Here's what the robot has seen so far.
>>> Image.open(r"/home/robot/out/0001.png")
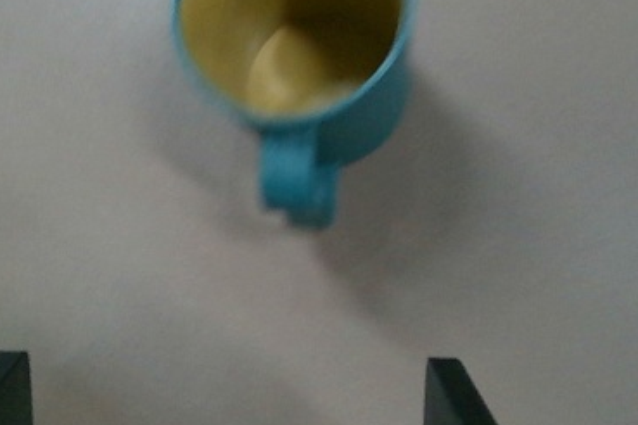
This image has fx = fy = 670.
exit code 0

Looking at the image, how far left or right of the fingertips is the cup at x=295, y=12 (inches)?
right: 0.8 inches
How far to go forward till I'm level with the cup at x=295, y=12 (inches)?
6.2 inches
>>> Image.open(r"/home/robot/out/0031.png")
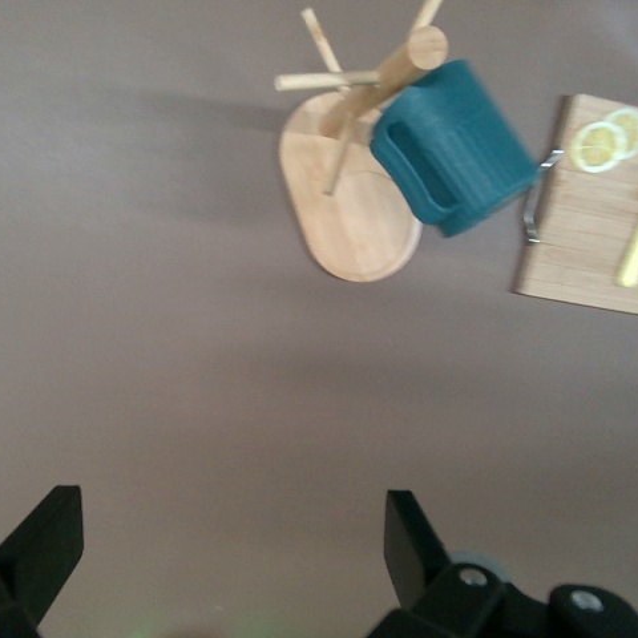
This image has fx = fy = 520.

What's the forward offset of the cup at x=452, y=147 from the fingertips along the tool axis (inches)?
7.3 inches
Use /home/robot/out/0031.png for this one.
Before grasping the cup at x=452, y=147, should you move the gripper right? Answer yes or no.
yes
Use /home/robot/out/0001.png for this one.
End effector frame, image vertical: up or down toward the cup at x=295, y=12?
up
